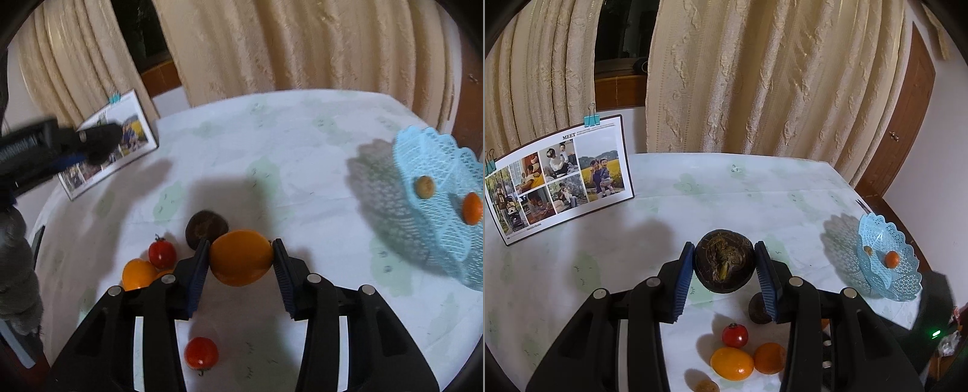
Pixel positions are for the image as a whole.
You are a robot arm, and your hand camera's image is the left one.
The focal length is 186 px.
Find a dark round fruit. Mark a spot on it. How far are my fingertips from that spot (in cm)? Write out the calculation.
Where the fingertips would meet: at (240, 248), depth ≈ 12.9 cm
Dark round fruit: at (206, 230), depth ≈ 16.3 cm
Forward = object depth - fingertip depth = 16.3 - 12.9 = 3.4 cm
Right of the fingertips ≈ -3.0 cm
Down from the fingertips ≈ -0.8 cm
Total distance = √(forward² + right² + down²) = √(3.4² + (-3.0)² + (-0.8)²) = 4.6 cm
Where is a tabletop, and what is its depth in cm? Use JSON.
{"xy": [272, 151], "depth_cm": 25.0}
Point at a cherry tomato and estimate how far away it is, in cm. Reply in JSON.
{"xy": [163, 254], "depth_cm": 15.6}
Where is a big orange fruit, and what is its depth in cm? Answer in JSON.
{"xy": [241, 258], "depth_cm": 10.4}
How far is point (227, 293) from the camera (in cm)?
13.9
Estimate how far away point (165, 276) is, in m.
0.077
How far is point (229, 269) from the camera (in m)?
0.103
